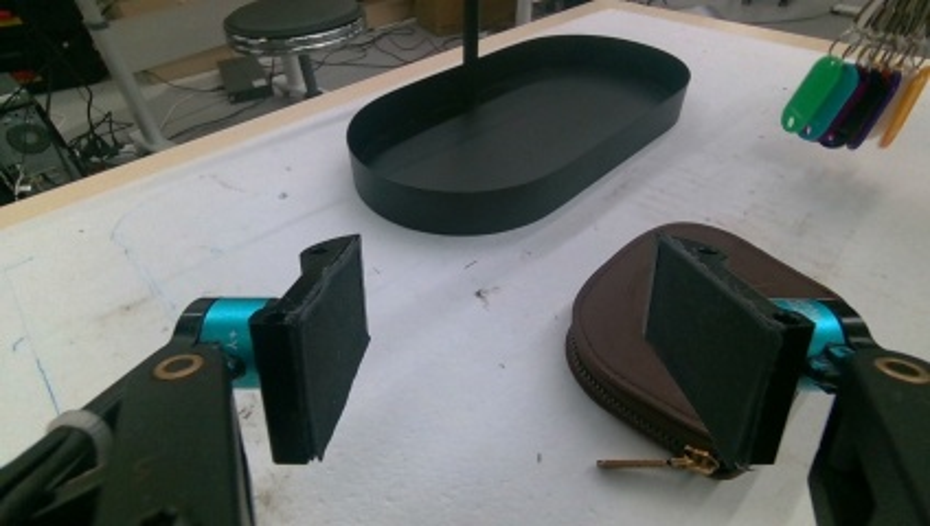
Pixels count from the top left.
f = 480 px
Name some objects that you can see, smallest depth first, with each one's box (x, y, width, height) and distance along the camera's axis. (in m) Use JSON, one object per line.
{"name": "brown leather zipper pouch", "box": [566, 224, 272, 254], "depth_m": 0.117}
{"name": "plastic key tag", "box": [847, 70, 54, 79], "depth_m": 0.271}
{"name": "plastic key tag", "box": [781, 55, 63, 79], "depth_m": 0.280}
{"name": "plastic key tag", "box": [818, 66, 55, 83], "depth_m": 0.288}
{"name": "plastic key tag", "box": [798, 64, 62, 76], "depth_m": 0.289}
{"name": "black oval tray", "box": [347, 35, 344, 200], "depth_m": 0.358}
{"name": "black computer tower", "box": [0, 75, 86, 131], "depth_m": 1.255}

